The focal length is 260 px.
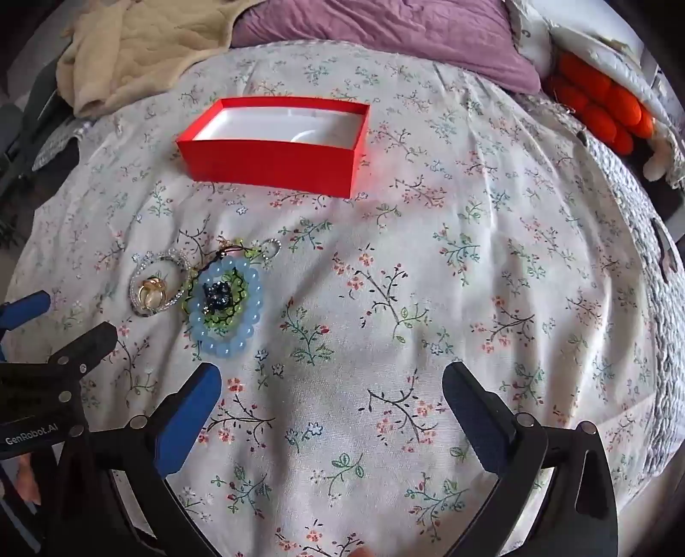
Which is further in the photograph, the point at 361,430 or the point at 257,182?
the point at 257,182

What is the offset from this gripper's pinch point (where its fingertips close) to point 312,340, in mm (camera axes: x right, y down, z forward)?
(-17, -2, 47)

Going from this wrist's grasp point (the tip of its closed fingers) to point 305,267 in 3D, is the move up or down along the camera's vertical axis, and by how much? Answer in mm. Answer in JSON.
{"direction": "up", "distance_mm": 53}

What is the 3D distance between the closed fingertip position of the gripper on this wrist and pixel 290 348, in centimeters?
5.6

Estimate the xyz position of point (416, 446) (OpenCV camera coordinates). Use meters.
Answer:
(0.052, 0.101, 0.141)

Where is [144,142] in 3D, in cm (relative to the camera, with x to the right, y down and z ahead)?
(-30.2, -23.3, 28.4)

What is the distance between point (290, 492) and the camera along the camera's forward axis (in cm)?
12.4

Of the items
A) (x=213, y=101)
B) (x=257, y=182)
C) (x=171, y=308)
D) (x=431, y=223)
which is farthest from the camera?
(x=213, y=101)

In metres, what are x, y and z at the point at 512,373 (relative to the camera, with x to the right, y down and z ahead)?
(0.135, 0.064, 0.159)

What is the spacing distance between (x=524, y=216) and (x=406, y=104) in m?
0.23

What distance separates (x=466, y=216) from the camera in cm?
22.3

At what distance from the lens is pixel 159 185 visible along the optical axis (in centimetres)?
23.1

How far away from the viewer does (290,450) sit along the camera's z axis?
5.42 inches

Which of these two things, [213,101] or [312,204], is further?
[213,101]

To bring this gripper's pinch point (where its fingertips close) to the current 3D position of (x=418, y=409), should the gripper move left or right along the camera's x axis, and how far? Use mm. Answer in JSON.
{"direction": "right", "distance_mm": 52}

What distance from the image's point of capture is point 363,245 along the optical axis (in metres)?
0.20

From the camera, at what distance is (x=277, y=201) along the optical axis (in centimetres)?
23.0

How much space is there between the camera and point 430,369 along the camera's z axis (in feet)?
0.53

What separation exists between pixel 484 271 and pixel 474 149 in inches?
7.39

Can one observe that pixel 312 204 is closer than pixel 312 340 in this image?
No

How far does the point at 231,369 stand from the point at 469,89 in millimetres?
519

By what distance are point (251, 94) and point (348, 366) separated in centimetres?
40.6

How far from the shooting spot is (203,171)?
0.23 meters

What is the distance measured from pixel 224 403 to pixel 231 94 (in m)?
0.44

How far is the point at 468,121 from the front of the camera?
0.30 meters

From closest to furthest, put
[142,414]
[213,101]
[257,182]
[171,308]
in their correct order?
[142,414], [171,308], [257,182], [213,101]

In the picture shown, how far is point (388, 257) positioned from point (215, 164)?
19.0 centimetres
